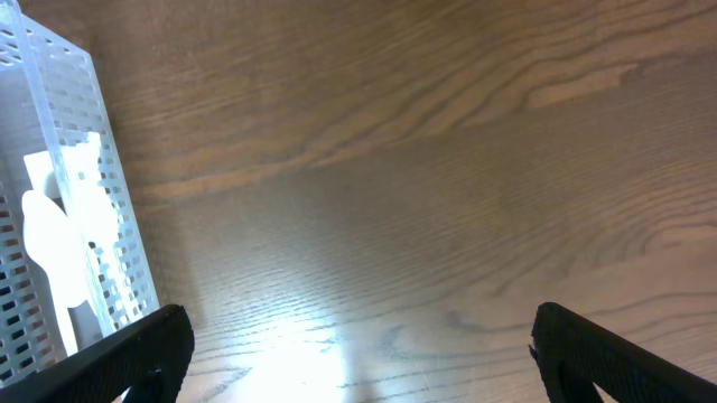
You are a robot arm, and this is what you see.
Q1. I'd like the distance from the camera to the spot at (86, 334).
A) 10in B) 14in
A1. B)

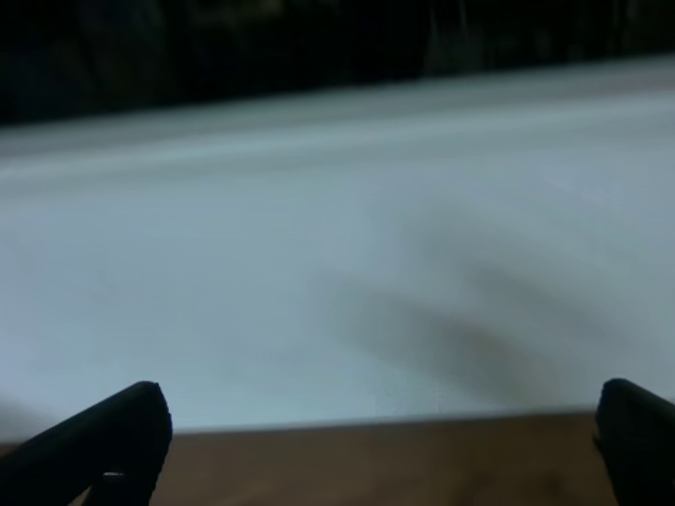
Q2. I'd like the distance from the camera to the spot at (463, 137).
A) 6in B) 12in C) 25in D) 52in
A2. B)

